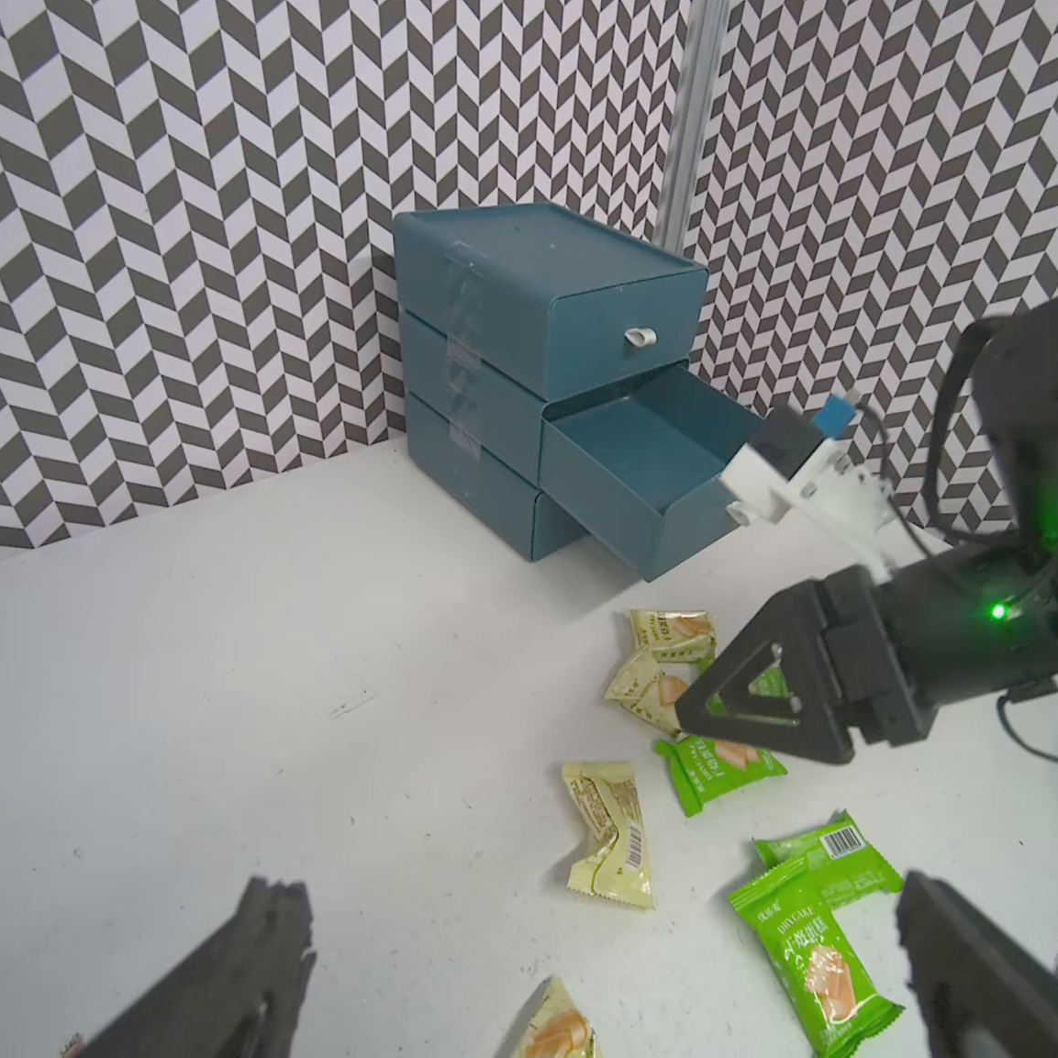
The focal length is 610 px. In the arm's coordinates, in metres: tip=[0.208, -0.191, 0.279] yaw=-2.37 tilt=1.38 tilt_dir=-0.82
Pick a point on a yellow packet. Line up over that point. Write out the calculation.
Yellow packet: pixel (608, 872)
Where the gripper would land: below the picture
Offset right in the picture ≈ 0.057 m
Offset up in the picture ≈ 0.126 m
Picture right, in the arm's axes = (cos(yaw), sin(yaw)) = (cos(-2.37), sin(-2.37)) = (-0.717, -0.697)
Picture up, in the arm's axes = (-sin(yaw), cos(yaw)) = (0.697, -0.717)
Move = offset right * picture right + offset up * picture up = 0.057 * (-0.717, -0.697) + 0.126 * (0.697, -0.717) = (0.047, -0.130) m
Target = tip + move = (0.208, -0.191) + (0.047, -0.130) = (0.255, -0.321) m
Length of the move = sqrt(0.047^2 + (-0.130)^2) = 0.138 m
Lined up before the move (within 0.02 m)? 0.138 >= 0.02, so no
